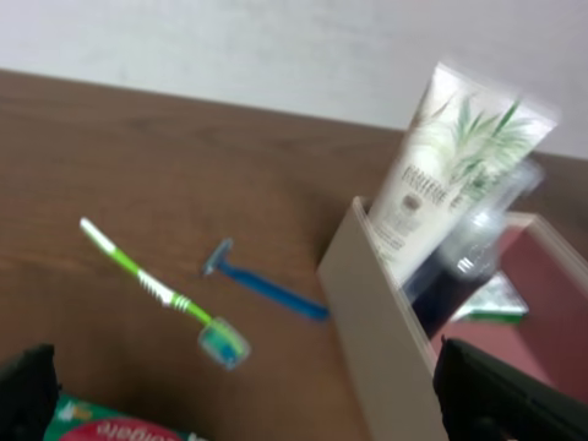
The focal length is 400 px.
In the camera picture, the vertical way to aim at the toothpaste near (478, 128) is up.
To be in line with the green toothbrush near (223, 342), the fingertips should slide 11 mm left.
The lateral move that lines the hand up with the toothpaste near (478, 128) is 144 mm right.
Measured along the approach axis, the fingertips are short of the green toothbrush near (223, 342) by 155 mm.
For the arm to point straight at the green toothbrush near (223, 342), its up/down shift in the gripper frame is 138 mm down.
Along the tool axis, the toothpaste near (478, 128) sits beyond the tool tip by 166 mm.
